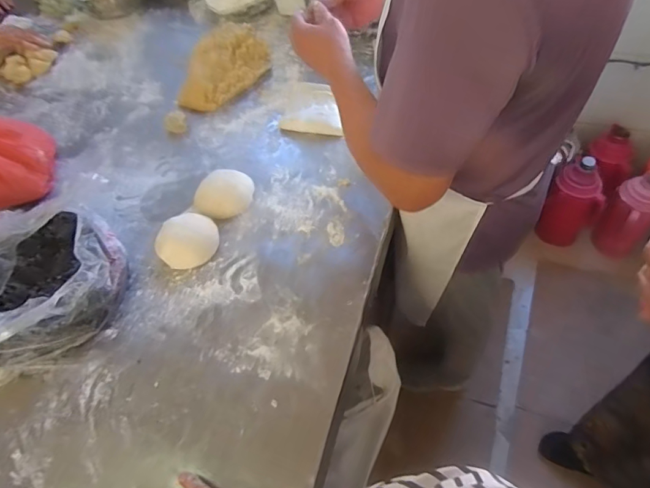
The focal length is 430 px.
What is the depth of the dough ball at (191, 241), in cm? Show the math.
Edge pixels: (154, 241), (219, 241)
Real span ≈ 11.3 cm
Span in the image = 219 − 154 = 65 px
Distance from the camera = focal length × real span / span in the image = 430 × 11.3 / 65 = 74.8 cm
